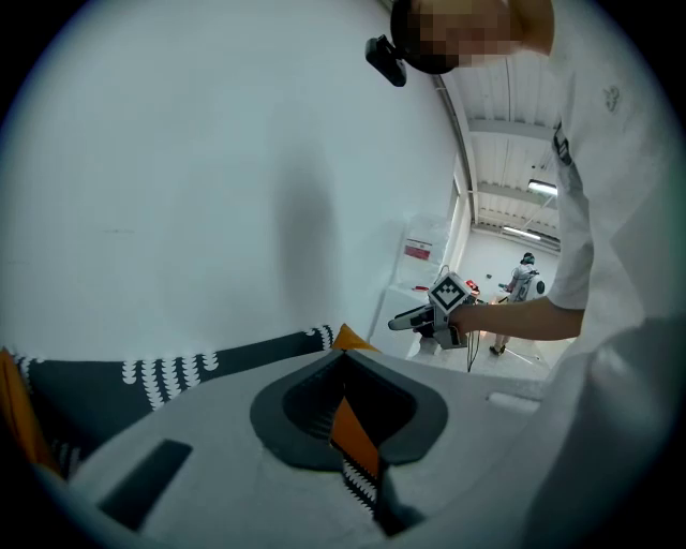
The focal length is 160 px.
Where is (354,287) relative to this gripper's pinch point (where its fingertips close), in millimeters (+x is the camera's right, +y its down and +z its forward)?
(52, 32, 738)

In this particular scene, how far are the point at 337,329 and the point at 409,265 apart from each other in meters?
0.606

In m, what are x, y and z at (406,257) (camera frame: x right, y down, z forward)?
(0.418, -0.091, 1.014)

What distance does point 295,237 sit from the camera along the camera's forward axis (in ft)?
1.742

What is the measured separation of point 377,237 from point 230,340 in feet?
2.682

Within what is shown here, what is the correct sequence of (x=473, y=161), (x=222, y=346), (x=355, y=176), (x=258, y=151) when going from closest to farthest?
(x=258, y=151)
(x=222, y=346)
(x=355, y=176)
(x=473, y=161)

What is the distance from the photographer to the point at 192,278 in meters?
0.341

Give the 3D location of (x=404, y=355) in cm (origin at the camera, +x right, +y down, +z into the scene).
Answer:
(41.9, 57.1, 98.8)

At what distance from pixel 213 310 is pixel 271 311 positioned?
19.6cm

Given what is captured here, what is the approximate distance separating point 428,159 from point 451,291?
1307 millimetres

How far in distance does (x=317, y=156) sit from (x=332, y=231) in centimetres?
28.4

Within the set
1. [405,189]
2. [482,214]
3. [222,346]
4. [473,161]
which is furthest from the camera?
[482,214]

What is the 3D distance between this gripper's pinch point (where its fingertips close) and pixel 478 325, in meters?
0.334

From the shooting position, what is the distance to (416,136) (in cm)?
86.2

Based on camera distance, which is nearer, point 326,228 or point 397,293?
point 326,228

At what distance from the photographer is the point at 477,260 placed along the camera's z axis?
4232mm

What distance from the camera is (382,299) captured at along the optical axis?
113.2cm

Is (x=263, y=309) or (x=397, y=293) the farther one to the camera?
(x=397, y=293)

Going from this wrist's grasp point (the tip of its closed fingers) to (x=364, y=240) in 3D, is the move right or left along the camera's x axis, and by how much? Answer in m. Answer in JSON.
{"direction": "right", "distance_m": 0.102}

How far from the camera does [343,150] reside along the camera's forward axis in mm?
544

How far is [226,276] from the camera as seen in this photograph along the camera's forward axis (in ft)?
1.339

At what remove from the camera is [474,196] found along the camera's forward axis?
2.990 m

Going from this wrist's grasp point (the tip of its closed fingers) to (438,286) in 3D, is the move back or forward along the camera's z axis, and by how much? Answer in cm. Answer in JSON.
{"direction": "forward", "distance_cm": 20.5}

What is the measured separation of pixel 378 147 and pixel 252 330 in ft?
3.164

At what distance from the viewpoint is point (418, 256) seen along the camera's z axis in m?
0.940

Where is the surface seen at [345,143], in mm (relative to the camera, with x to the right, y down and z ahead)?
(11, -506, 536)

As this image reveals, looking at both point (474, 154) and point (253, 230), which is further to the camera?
point (474, 154)
